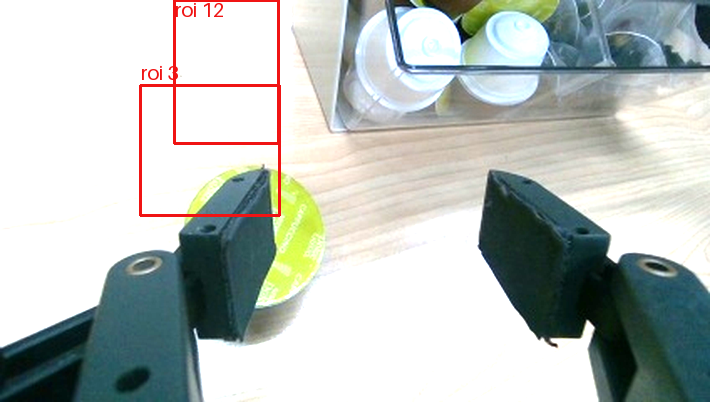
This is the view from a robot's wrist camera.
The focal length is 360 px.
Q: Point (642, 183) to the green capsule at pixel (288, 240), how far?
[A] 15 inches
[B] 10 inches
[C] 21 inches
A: B
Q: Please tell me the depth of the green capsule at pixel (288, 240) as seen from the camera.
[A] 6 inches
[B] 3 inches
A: A
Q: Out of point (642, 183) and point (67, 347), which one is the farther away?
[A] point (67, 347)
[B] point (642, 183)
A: B
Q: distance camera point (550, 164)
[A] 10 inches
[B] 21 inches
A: A
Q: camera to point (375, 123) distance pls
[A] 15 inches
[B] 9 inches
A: B
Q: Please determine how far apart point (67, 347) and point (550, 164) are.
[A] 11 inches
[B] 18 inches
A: A
